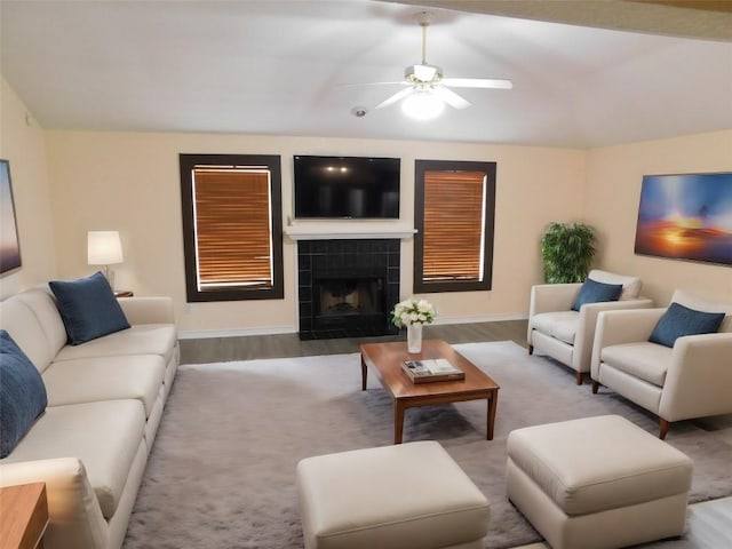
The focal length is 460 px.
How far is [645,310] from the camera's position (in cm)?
379

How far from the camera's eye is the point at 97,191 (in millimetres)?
4812

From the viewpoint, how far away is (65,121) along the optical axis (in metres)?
4.48

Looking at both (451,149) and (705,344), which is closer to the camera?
(705,344)

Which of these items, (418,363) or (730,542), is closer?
(730,542)

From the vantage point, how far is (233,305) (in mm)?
5316

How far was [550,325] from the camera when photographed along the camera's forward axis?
4.35 m

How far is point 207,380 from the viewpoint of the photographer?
4.04 meters

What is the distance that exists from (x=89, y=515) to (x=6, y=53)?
139 inches

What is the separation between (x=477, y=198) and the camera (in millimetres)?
5844

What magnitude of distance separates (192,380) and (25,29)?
9.53ft

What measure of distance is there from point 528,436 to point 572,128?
416 cm

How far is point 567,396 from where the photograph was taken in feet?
12.3

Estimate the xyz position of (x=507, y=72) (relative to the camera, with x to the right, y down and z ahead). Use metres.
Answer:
(1.23, -1.76, 3.97)

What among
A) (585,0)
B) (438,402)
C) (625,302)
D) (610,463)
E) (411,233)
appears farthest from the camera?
(411,233)

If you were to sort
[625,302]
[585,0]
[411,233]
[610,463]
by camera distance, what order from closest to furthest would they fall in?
[585,0]
[610,463]
[625,302]
[411,233]

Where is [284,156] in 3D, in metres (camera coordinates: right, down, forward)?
(-0.93, -1.34, 5.18)

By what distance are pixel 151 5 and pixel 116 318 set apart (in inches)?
91.9

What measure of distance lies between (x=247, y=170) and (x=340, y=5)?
2558mm

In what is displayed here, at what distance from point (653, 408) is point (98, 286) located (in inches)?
168

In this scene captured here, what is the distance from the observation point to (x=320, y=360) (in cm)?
454

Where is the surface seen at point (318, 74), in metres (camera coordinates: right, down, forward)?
(-0.41, -1.71, 3.90)

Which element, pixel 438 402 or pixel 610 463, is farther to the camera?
pixel 438 402
